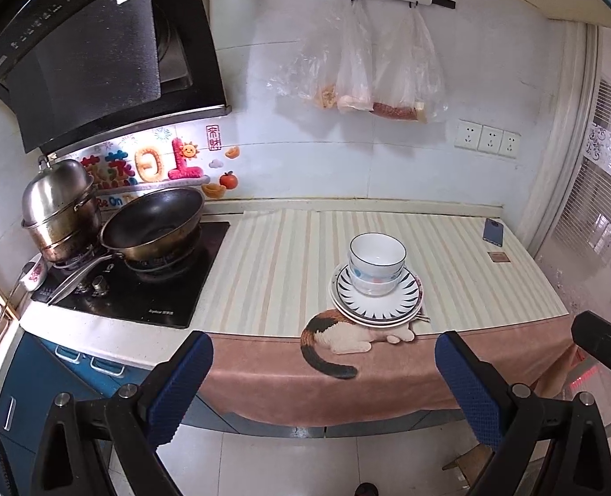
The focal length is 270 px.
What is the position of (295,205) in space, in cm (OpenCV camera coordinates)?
(-3.4, -13.6, 86.7)

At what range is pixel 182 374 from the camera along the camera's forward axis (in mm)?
85

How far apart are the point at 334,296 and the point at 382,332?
0.400ft

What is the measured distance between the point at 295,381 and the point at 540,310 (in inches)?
25.45

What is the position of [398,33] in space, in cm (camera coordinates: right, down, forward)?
(22.1, -53.9, 49.3)

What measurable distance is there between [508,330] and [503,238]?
0.41m

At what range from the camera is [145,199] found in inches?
27.87

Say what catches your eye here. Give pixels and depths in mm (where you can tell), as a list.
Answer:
- small brown card (497, 257): 676 mm
- pink cat-print cloth (365, 377): 442 mm
- black wok (154, 224): 704 mm
- phone (493, 231): 768 mm
- steel pot (61, 211)

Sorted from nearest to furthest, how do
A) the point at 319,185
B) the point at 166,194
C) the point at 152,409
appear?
the point at 152,409, the point at 166,194, the point at 319,185

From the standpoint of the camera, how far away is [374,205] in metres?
0.85

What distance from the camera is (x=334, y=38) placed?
1.640 ft

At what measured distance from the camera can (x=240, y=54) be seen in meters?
0.57

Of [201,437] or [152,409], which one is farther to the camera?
[201,437]

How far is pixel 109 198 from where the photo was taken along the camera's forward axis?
85.8cm

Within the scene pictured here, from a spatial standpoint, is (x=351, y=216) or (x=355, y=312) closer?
(x=355, y=312)

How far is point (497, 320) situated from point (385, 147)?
1.843ft

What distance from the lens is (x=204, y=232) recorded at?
80.0 centimetres

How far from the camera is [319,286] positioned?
2.027 ft
